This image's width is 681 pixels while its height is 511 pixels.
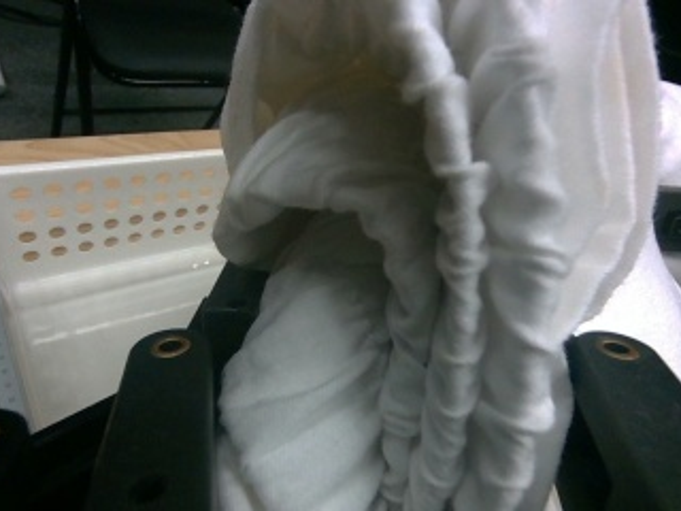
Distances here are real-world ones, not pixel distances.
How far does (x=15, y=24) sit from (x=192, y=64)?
1111mm

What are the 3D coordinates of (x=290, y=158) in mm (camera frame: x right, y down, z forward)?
(-8, -15, 71)

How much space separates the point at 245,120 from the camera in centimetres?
8.1

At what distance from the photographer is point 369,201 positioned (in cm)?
6.6

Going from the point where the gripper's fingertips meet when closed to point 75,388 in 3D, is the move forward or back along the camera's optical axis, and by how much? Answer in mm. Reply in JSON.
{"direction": "forward", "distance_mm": 129}

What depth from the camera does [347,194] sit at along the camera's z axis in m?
0.07

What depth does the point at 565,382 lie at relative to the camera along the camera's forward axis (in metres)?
0.07

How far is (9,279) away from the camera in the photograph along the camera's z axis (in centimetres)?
26.0

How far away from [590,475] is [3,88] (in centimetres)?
159.2

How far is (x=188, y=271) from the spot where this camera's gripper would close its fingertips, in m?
0.23

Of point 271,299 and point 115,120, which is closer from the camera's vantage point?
point 271,299

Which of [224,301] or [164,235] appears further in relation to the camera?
[164,235]

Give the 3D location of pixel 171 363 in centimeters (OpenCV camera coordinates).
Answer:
(-2.5, 1.6, 6.7)

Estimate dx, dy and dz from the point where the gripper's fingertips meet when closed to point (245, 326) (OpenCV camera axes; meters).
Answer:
(-0.022, 0.005, -0.035)

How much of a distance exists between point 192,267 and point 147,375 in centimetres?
27.1

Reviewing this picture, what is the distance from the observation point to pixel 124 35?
2.685ft

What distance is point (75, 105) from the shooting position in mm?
1215

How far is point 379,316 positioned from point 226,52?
0.96m

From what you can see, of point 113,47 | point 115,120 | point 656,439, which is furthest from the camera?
point 115,120

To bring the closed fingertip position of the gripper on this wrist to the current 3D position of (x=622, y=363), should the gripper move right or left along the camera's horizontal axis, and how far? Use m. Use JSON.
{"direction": "right", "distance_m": 0.036}

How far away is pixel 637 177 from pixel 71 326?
0.29 m

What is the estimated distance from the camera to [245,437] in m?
0.07

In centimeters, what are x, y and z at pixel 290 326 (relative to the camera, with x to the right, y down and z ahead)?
(-0.8, 1.1, 7.1)

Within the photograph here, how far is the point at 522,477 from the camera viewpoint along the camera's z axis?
6.1 cm

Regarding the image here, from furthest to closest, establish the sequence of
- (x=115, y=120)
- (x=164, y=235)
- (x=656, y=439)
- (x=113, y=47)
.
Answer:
(x=115, y=120) > (x=113, y=47) > (x=164, y=235) > (x=656, y=439)

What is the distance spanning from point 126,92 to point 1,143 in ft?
3.70
